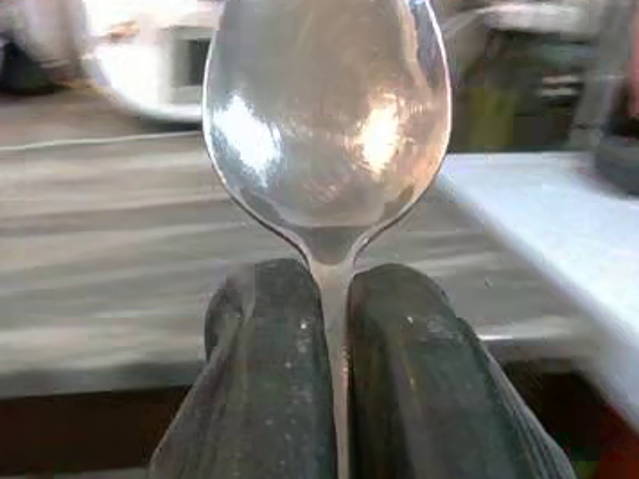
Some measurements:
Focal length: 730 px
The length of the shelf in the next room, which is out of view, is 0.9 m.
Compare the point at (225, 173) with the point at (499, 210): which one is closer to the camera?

The point at (225, 173) is in front.

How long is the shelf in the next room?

The shelf in the next room is 0.9 m long.

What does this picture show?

It shows a close-up of a metal spoon gripped between two dark fingers in front of a blurred indoor background.

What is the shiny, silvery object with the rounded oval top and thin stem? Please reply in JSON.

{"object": "spoon"}

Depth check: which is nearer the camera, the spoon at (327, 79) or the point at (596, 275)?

The spoon at (327, 79) is closer.

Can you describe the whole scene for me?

A shiny metal spoon is held upright between two dark gripper fingers, with its bowl at the top of the view. Behind it is a blurry indoor space with a grey, streaky surface and a white surface on the right.

